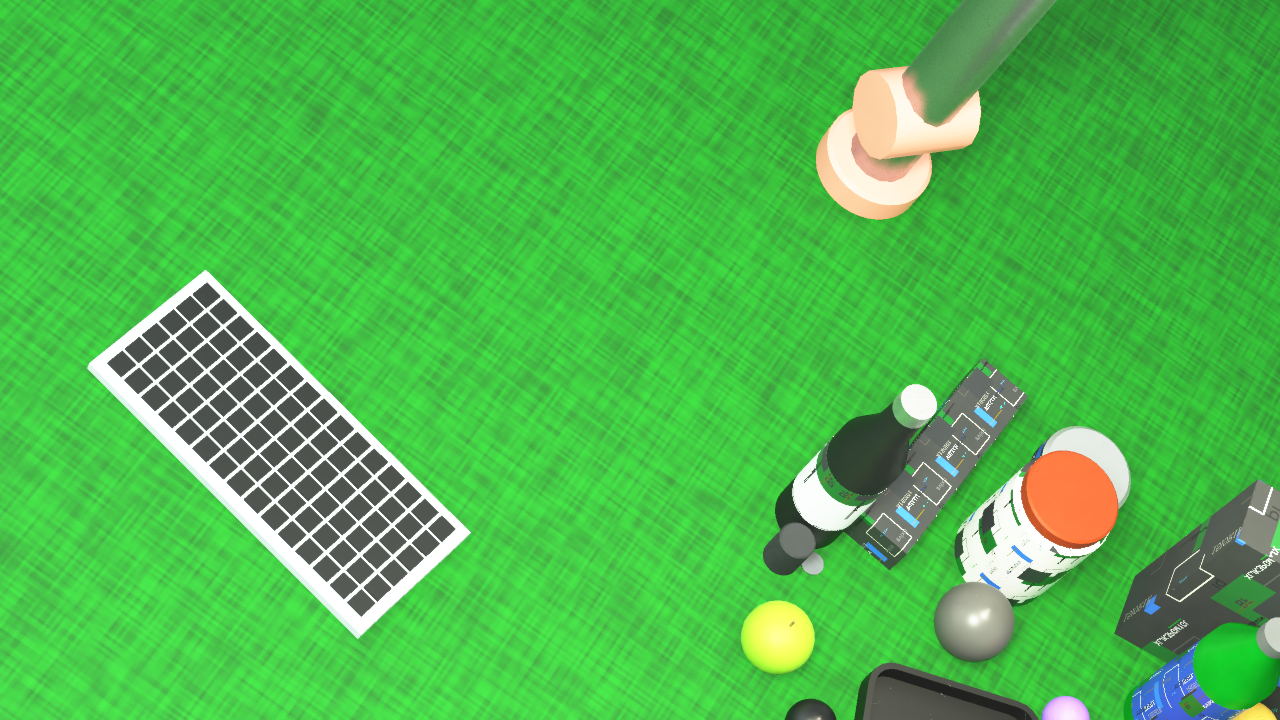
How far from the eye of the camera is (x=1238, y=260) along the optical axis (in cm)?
276.3

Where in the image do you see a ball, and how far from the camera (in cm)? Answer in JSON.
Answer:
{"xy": [974, 621], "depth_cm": 242.9}

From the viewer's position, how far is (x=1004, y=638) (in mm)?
2441

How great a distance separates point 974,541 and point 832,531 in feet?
0.413

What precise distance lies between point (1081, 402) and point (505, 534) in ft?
1.849

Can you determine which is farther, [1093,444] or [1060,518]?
[1093,444]

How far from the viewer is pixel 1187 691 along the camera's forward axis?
2417mm

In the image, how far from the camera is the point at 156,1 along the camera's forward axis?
8.210ft

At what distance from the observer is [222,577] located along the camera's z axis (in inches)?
90.50

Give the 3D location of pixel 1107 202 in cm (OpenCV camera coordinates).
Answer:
(43.1, -14.5, 274.2)

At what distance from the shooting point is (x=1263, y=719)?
8.156ft

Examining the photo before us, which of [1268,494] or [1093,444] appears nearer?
[1268,494]

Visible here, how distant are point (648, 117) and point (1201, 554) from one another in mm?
613

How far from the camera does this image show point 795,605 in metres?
2.401

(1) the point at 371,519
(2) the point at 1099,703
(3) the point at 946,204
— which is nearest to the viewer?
(1) the point at 371,519

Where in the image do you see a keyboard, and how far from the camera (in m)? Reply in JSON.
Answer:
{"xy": [279, 452], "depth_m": 2.341}

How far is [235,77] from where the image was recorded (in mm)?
2496

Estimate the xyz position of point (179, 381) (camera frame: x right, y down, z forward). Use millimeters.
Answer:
(-362, 17, 2340)

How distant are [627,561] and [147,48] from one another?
58.5 centimetres
